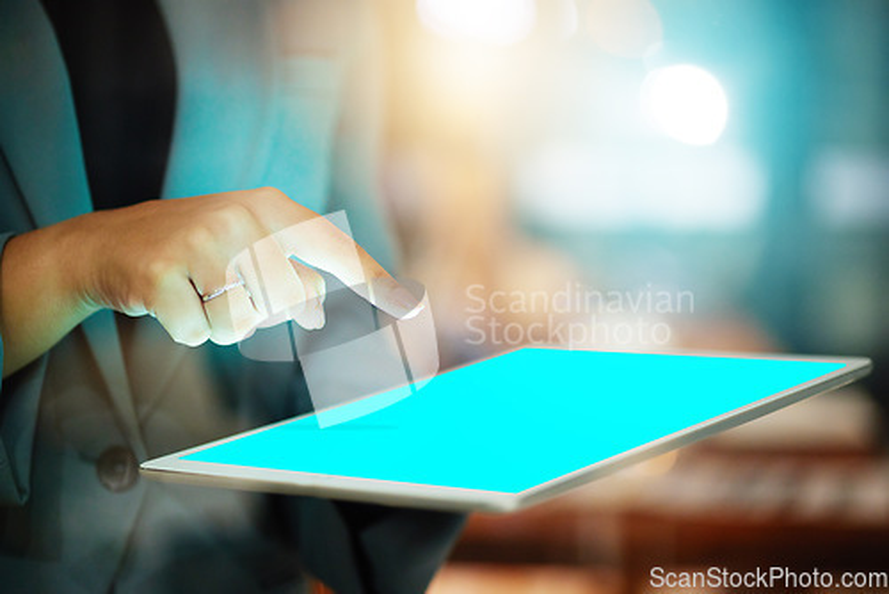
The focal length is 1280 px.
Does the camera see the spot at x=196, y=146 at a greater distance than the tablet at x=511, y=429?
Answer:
Yes
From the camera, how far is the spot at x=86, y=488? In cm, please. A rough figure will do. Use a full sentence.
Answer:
The z-distance from the camera to the spot at x=86, y=488 is 57 cm.
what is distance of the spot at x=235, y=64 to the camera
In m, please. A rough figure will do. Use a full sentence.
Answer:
The spot at x=235, y=64 sits 0.63 m from the camera.
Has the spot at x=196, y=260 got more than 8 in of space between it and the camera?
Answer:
Yes
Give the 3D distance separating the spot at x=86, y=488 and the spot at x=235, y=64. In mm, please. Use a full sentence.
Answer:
The Euclidean distance from the spot at x=86, y=488 to the spot at x=235, y=64 measures 214 mm.
